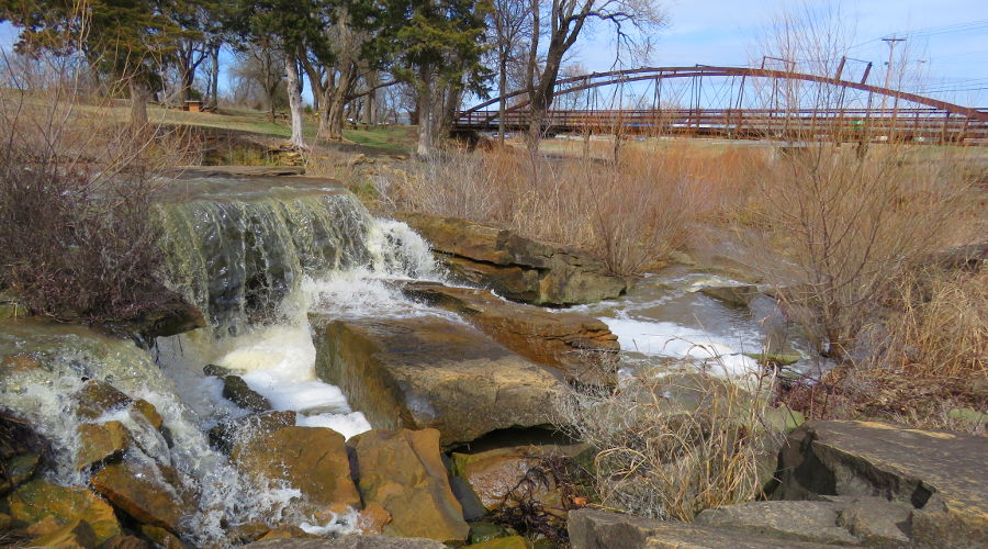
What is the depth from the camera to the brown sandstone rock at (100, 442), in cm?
350.6
